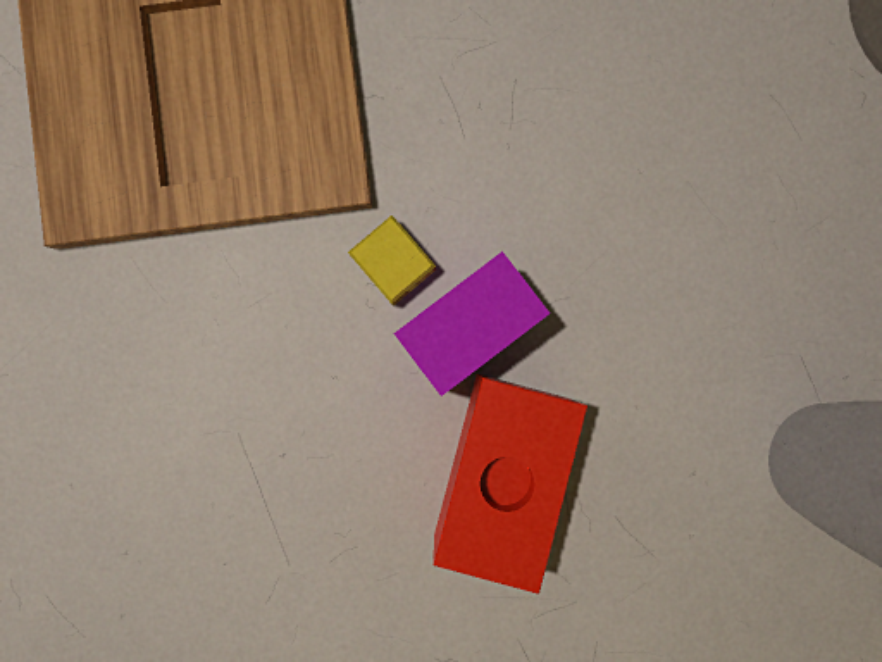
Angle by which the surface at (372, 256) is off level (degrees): 0
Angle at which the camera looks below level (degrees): 88
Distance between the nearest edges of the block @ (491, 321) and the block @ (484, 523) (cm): 0.4
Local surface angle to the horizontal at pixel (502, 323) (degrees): 0
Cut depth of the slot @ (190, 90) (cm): 0.6
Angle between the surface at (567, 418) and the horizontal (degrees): 0
